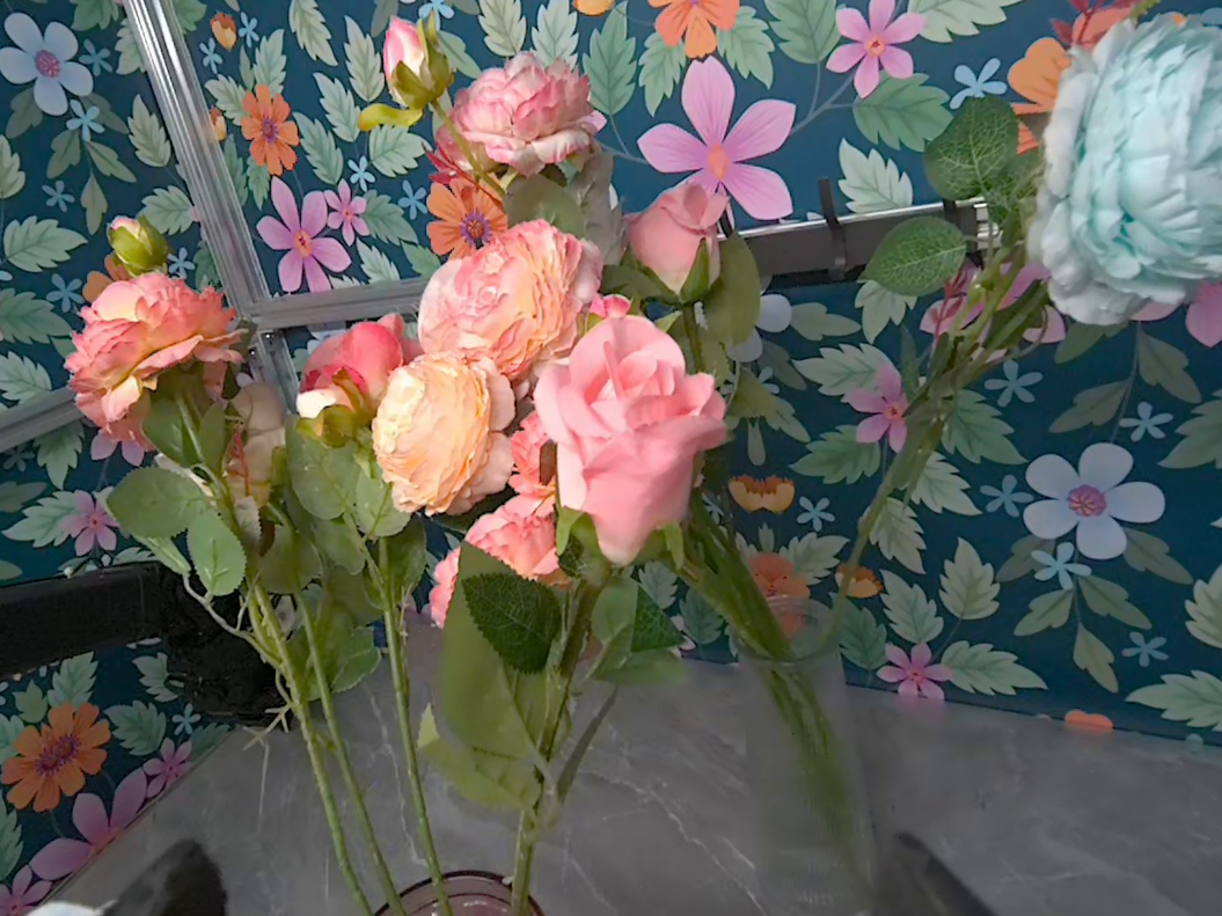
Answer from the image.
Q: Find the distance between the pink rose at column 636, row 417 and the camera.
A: About 21cm.
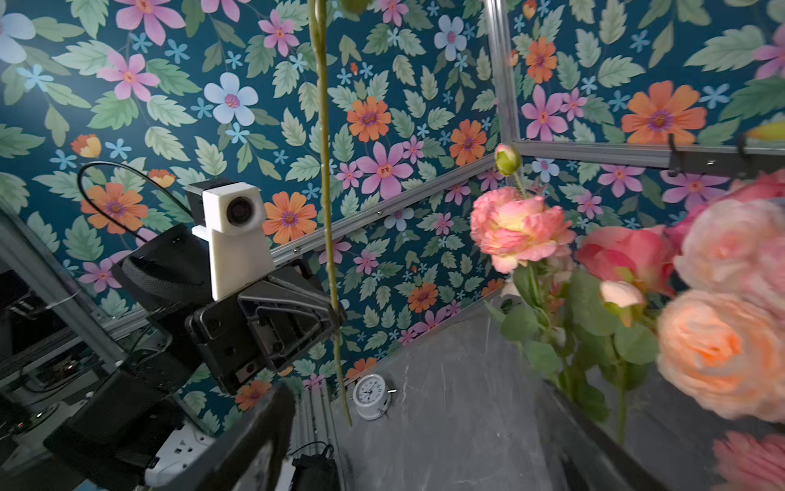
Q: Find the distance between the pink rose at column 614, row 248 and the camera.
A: About 26cm.
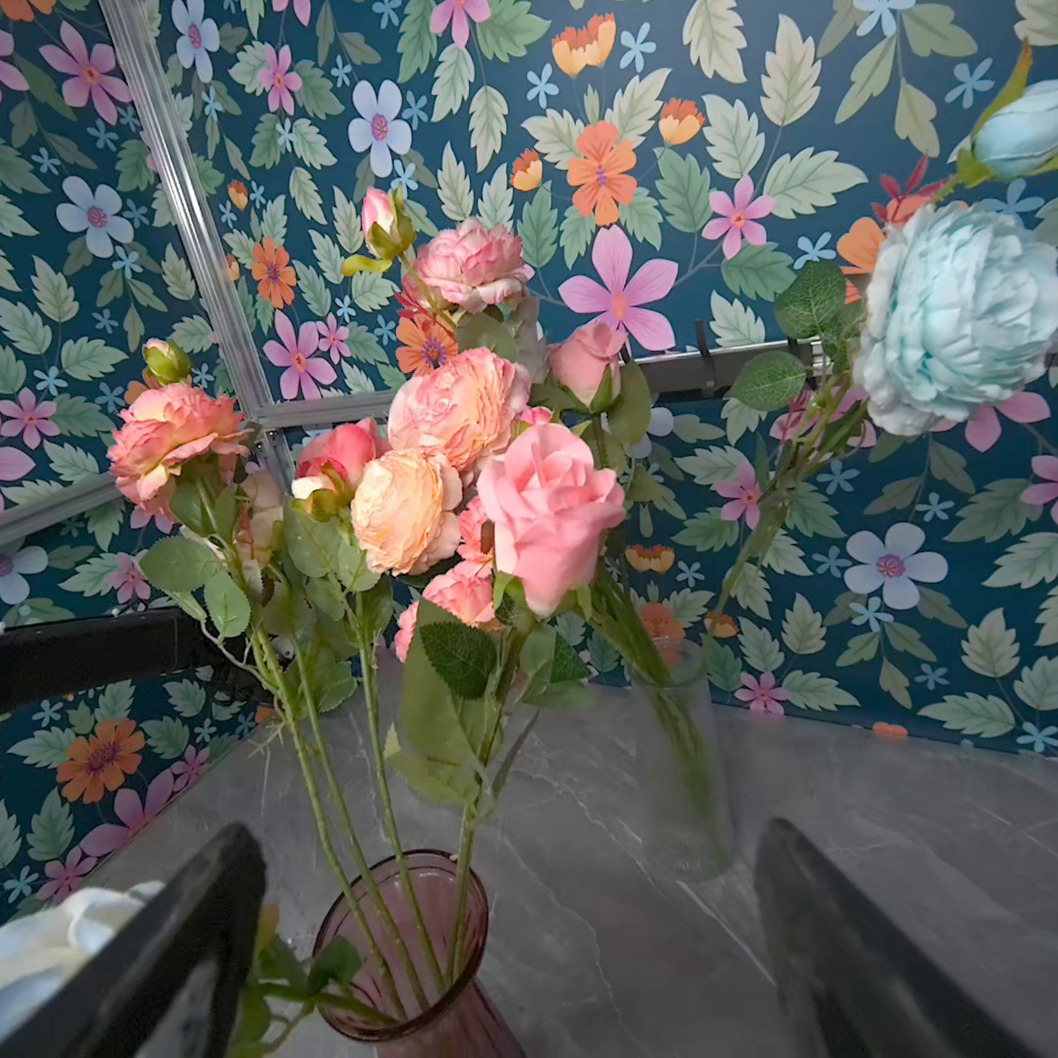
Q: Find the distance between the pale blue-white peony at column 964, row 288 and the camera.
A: About 20cm.
